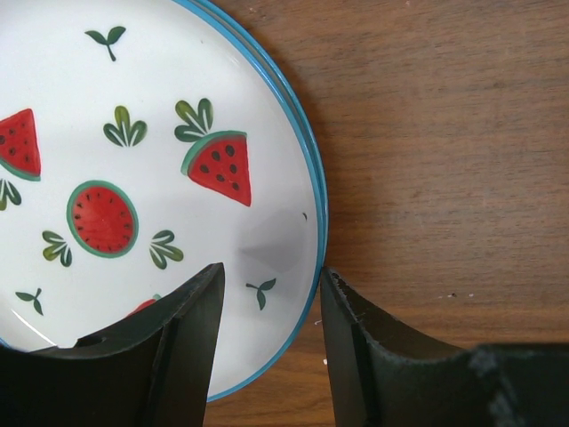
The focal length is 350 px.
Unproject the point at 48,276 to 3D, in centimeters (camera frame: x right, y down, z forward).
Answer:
(-13.2, 3.3, 18.7)

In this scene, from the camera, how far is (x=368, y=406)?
64 mm

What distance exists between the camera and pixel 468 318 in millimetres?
173

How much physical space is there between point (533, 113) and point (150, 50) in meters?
0.161

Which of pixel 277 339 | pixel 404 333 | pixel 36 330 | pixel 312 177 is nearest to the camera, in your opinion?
pixel 404 333

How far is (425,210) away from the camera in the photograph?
0.161 m

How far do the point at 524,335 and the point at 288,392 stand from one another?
0.435 ft

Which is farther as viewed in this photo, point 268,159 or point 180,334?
point 268,159

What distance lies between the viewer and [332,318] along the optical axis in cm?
10.9

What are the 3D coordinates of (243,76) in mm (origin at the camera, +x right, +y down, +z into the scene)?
(-19, -57, 140)

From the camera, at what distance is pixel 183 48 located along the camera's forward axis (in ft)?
0.460

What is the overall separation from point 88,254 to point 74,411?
0.149 metres

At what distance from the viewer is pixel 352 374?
7.8 centimetres

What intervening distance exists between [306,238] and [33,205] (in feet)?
0.466

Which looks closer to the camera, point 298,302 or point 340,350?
point 340,350

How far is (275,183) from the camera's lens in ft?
0.493

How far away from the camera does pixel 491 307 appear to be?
6.66 inches
